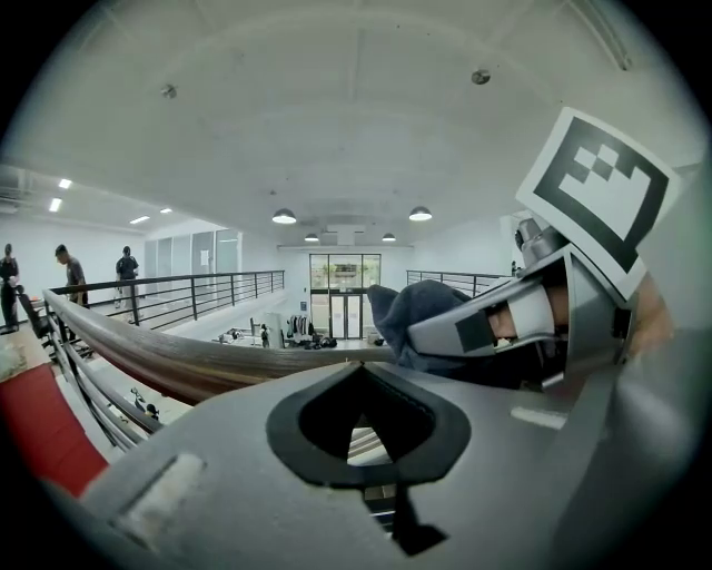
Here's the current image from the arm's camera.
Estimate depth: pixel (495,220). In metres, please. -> 2.87 meters.
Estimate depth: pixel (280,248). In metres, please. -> 7.00 meters.
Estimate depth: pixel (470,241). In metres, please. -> 3.79 meters.
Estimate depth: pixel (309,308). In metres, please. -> 7.80 meters.
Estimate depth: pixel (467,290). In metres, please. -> 3.77 meters.
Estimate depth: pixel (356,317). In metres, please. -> 8.25 meters.
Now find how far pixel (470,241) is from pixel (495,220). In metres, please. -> 0.95 meters.
